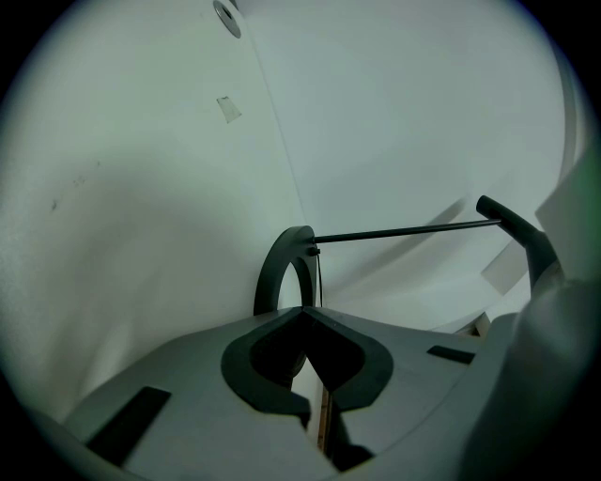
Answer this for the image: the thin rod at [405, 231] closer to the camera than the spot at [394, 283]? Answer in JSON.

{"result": true}

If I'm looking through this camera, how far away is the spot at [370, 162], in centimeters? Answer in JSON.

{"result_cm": 21.6}

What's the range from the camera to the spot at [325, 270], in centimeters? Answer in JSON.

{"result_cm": 37.3}

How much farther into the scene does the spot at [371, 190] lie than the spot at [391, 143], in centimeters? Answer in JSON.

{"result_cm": 5.5}

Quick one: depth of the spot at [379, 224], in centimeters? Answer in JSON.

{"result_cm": 28.3}

